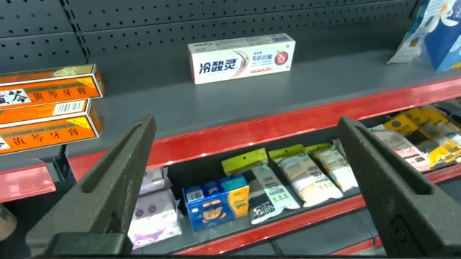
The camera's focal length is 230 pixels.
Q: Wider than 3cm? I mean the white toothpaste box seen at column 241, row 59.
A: yep
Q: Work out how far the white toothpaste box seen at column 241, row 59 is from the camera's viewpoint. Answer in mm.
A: approx. 416mm
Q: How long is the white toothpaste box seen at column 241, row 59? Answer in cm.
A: approx. 19.3cm
